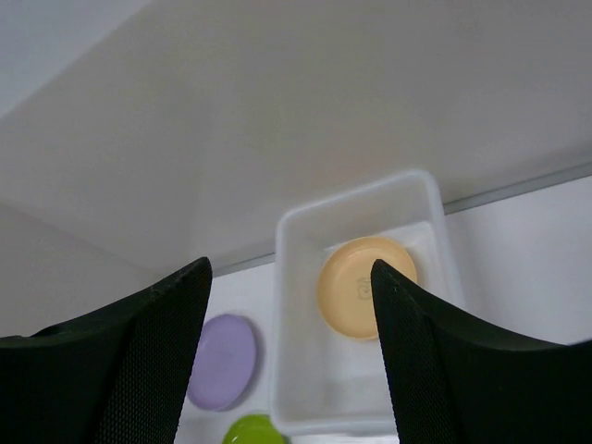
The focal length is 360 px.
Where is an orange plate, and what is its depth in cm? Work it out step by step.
Pixel: (344, 290)
Edge pixels: (332, 326), (393, 241)
Span in the image = sqrt((393 - 332)**2 + (326 - 241)**2) = 105 px
Actual span ~ 19.7 cm
Distance from the camera = focal length * actual span / span in the image = 360 * 19.7 / 105 = 67.5 cm
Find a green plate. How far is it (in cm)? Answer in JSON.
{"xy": [253, 429], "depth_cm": 66.9}
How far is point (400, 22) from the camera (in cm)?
41.5
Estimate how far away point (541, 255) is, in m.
0.571
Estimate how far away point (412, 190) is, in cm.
63.2
